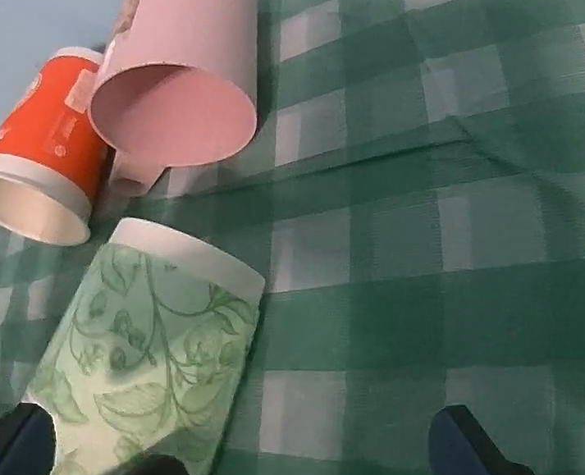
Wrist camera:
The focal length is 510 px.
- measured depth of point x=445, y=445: 10.2 cm
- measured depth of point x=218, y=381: 16.3 cm
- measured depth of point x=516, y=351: 13.5 cm
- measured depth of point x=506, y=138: 16.0 cm
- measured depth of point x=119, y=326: 14.8 cm
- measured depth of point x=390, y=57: 20.1 cm
